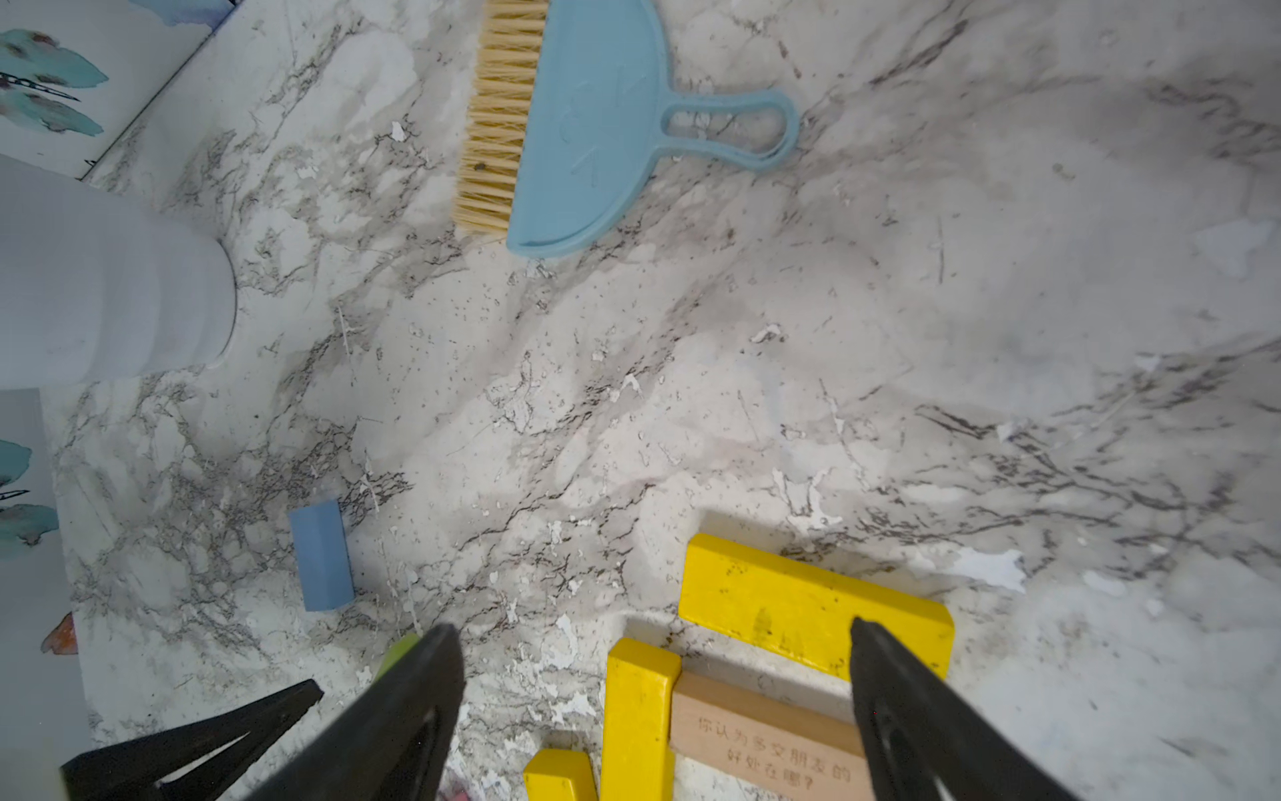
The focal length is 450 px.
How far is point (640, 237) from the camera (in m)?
0.196
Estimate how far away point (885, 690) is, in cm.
8.5
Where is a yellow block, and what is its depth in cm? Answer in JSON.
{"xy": [784, 603], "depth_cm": 16.4}
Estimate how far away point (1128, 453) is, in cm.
13.5
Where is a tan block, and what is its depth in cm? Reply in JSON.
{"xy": [763, 743], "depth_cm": 17.1}
